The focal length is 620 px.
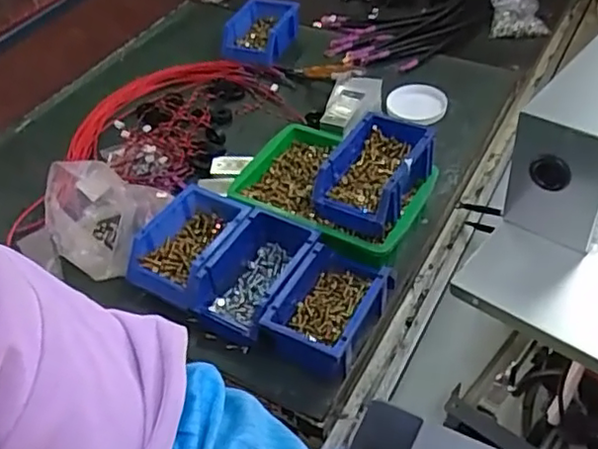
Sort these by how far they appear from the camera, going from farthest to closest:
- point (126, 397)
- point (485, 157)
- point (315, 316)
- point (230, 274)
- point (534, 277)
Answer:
point (485, 157)
point (230, 274)
point (315, 316)
point (534, 277)
point (126, 397)

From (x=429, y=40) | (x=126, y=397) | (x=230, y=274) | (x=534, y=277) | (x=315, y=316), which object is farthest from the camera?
(x=429, y=40)

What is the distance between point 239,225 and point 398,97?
0.433 m

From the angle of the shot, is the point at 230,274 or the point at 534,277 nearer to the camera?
the point at 534,277

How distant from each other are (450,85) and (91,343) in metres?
0.975

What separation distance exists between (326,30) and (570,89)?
0.889m

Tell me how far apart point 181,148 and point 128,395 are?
745 mm

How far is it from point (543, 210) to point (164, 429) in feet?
1.119

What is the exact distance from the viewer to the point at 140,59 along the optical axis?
1.234 metres

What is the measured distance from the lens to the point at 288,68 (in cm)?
117.9

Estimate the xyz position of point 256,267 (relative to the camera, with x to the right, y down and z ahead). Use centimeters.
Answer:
(-5.7, 5.8, 83.1)

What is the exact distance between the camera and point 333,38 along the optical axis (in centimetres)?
123.9

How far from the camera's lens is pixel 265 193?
0.876 metres

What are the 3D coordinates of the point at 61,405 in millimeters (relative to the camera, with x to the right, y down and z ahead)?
(-88, 67, 230)

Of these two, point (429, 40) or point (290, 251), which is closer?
point (290, 251)

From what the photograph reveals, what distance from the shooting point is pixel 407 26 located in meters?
1.286

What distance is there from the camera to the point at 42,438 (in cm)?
22.8

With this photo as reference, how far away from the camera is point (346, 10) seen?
139.9 centimetres

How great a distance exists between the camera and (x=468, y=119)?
41.52 inches

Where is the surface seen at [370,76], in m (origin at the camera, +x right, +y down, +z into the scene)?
(0.129, -0.268, 1.124)

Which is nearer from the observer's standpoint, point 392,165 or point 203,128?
point 392,165

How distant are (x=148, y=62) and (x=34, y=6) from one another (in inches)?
37.52

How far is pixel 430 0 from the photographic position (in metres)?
1.353
